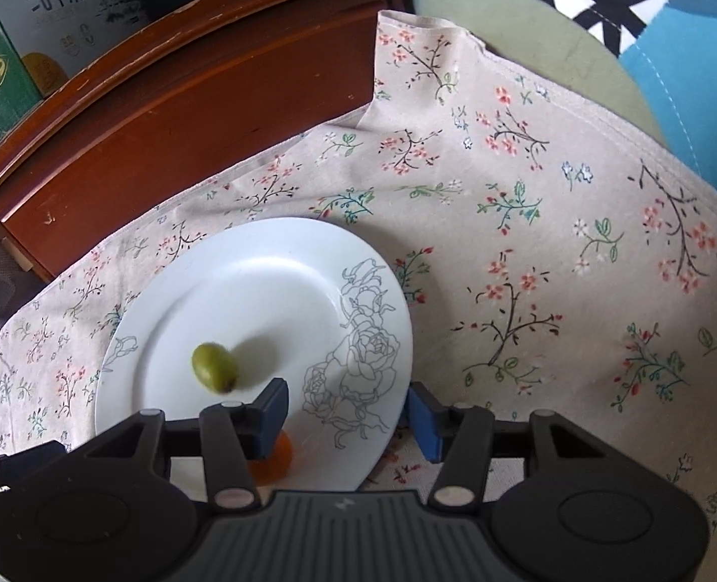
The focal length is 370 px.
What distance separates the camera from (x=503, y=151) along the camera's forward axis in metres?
0.21

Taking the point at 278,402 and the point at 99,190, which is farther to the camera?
the point at 99,190

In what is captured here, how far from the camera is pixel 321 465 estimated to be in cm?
14.8

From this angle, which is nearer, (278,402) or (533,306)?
(278,402)

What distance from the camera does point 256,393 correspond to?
0.604 ft

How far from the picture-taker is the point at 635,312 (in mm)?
140

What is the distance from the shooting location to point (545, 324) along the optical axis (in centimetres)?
17.0

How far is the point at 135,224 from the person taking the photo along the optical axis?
31.2 centimetres

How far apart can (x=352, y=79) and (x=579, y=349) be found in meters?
0.27

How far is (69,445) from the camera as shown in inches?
7.68

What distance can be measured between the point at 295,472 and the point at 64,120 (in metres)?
0.31

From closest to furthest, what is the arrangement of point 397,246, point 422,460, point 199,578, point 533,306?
point 199,578 → point 422,460 → point 533,306 → point 397,246

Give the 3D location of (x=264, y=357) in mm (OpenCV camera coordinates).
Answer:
(-51, 36, 196)

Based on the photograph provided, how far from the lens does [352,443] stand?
15.0 cm

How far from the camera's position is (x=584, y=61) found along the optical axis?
0.12 m

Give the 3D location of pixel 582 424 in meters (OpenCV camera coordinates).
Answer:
(0.099, 0.057, 0.135)

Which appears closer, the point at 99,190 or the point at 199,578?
the point at 199,578

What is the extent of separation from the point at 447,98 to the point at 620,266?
0.582ft

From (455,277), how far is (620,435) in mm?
121

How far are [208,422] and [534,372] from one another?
140 mm

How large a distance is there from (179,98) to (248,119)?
0.06m

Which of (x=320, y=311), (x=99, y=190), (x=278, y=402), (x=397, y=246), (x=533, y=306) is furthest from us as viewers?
(x=99, y=190)

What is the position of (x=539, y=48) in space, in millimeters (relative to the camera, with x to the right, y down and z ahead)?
(93, -124, 145)
